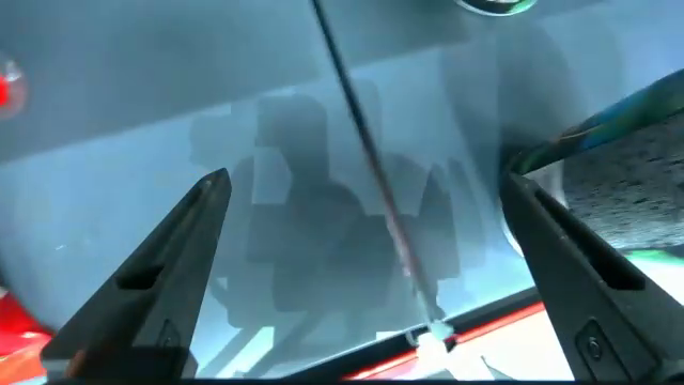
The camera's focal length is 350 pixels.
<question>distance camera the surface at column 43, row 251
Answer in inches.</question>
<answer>6.5</answer>
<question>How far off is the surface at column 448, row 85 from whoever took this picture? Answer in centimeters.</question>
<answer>20.1</answer>
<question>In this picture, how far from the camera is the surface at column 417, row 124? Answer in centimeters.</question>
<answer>19.4</answer>
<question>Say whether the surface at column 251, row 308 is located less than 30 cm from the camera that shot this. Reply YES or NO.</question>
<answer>YES.</answer>
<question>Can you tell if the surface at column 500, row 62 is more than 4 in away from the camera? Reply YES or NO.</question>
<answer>YES.</answer>
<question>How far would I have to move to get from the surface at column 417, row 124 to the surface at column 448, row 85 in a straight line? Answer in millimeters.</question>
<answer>32</answer>
